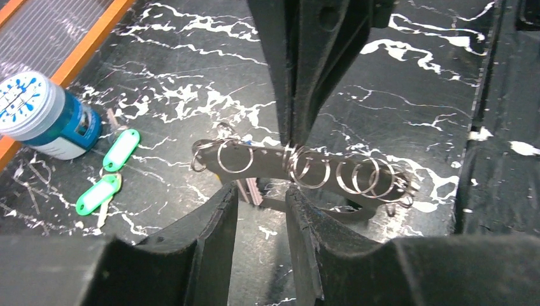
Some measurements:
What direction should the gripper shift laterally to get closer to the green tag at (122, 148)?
left

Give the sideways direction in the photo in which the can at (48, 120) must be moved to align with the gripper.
right

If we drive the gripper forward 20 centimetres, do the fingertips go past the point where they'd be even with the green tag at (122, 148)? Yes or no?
Yes.

